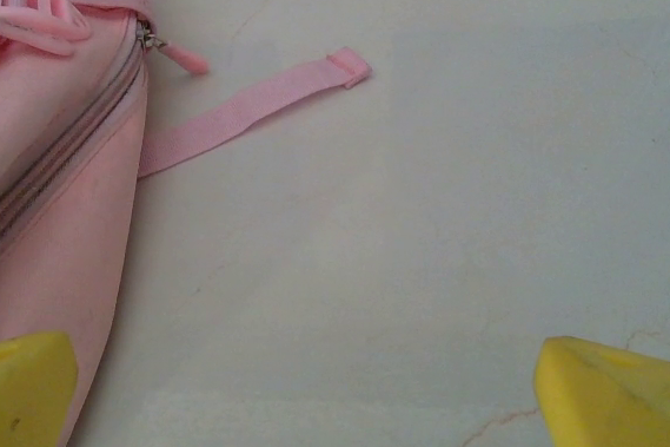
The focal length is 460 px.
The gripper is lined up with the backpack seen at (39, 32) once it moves 0.104 meters to the left and 0.048 meters up.
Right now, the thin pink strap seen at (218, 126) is 0.161 meters from the gripper tips.
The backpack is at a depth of 0.179 meters.
